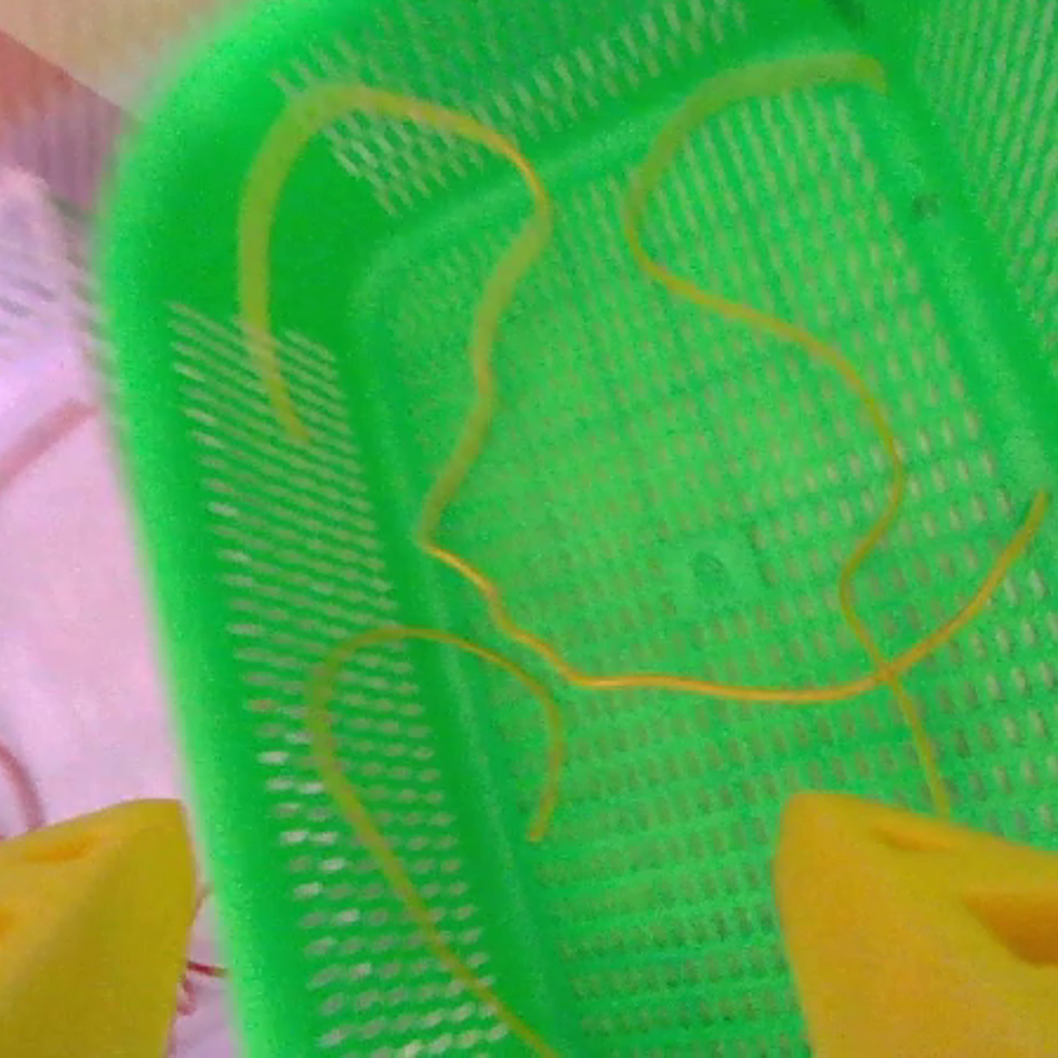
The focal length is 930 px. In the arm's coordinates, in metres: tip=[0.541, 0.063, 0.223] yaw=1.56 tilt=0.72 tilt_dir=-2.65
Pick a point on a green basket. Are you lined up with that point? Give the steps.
Green basket: pixel (1000, 232)
Where the gripper would land, going straight down: (744, 707)
Gap right in the image ≈ 0.076 m
Gap up in the image ≈ 0.126 m
Image right, in the arm's axes = (cos(yaw), sin(yaw)) = (cos(1.56), sin(1.56)) = (0.011, 1.000)
Image up, in the arm's axes = (-sin(yaw), cos(yaw)) = (-1.000, 0.011)
Move = gap right × image right + gap up × image up = 0.076 × (0.011, 1.000) + 0.126 × (-1.000, 0.011) = (-0.125, 0.077) m
Goal = tip + move = (0.541, 0.063) + (-0.125, 0.077) = (0.416, 0.140) m
Length of the move = √((-0.125)² + 0.077²) = 0.147 m
Lined up (within 0.02 m)? 0.147 ≥ 0.02, so no
